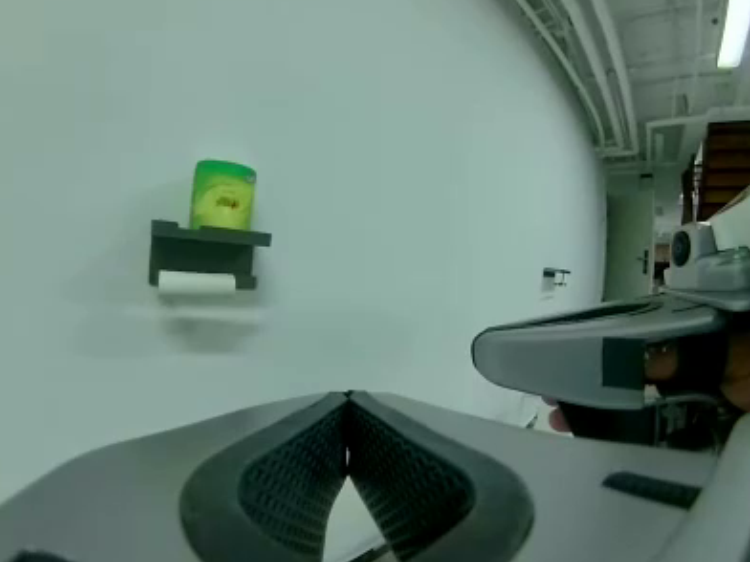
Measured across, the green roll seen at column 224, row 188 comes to 9cm.
